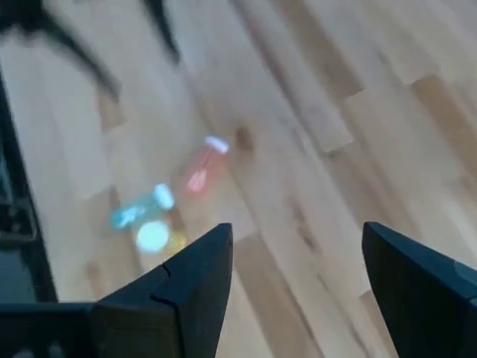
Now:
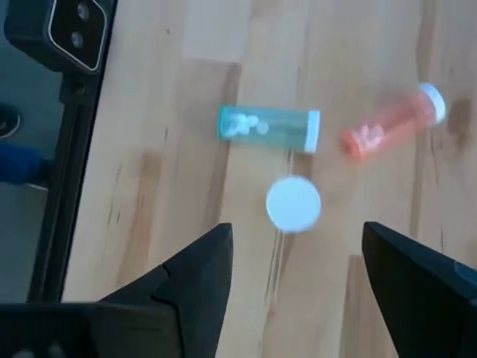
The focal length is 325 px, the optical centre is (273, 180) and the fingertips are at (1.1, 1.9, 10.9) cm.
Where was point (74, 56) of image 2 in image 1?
[18, 234]
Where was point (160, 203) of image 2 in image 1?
[108, 286]
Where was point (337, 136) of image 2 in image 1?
[182, 188]
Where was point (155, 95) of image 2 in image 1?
[76, 229]
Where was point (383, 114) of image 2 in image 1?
[199, 161]
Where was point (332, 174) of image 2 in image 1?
[191, 209]
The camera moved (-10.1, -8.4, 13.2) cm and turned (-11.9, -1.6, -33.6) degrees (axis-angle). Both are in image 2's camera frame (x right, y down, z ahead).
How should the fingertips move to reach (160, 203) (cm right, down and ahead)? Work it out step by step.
Same point in image 1: (108, 286)
Lens distortion: small
With the camera's turn undone = (108, 286) rotated by (11.9, 1.6, 33.6) degrees = (110, 116)
Disparity in y = 116 − 203 = -87 px
Pixels from centre = 116 − 180 = -64 px
Depth = (focal length × move down − pixels from centre × move ahead) / disparity = (325 × (-8.4) − (-64) × 13.2) / (-87) = (-2730 − (-844.8)) / (-87) = -1885.2 / (-87) = 21.7 cm
Right of the camera = (x − centre x) × depth / focal length = (160 − 273) × 21.7 / 325 = -7.5 cm
Down from the camera = (y − centre y) × depth / focal length = (203 − 180) × 21.7 / 325 = 1.5 cm
Offset = (right, down, depth) − fingertips = (-7.5, 1.5, 21.7) − (1.1, 1.9, 10.9) = (-8.6, -0.4, 10.8) cm
Would closing now pinch that exact spot? no
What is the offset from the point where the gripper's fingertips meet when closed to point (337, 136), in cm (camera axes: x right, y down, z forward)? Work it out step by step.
Same point in image 1: (182, 188)
Lens distortion: small
With the camera's turn undone = (182, 188) rotated by (11.9, 1.6, 33.6) degrees = (219, 73)
Disparity in x = 219 − 337 = -118 px
Pixels from centre = 219 − 273 = -54 px
Depth = (focal length × move right − pixels from centre × move ahead) / disparity = (325 × (-10.1) − (-54) × 13.2) / (-118) = (-3282.5 − (-712.8)) / (-118) = -2569.7 / (-118) = 21.8 cm
Right of the camera = (x − centre x) × depth / focal length = (337 − 273) × 21.8 / 325 = 4.3 cm
Down from the camera = (y − centre y) × depth / focal length = (136 − 180) × 21.8 / 325 = -3.0 cm
Offset = (right, down, depth) − fingertips = (4.3, -3.0, 21.8) − (1.1, 1.9, 10.9) = (3.2, -4.9, 10.9) cm
Would closing now pinch that exact spot? no
